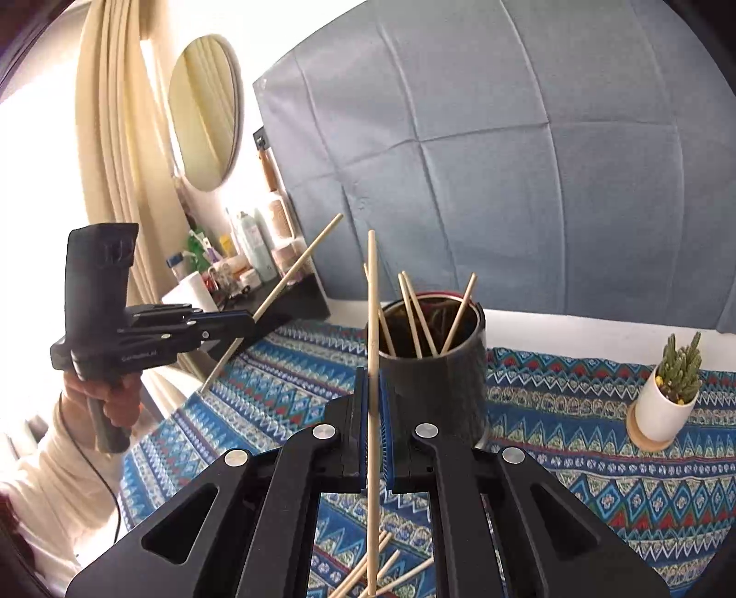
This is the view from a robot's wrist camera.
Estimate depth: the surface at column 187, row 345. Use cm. About 16.4 centimeters from the camera.
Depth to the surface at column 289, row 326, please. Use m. 0.662 meters.
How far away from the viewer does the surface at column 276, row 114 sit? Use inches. The surface at column 276, row 114 sits about 20.4 inches away.
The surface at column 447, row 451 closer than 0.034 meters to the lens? Nope.
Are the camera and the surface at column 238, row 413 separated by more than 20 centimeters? Yep.
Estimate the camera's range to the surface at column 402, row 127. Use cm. 39.3 centimeters or so.
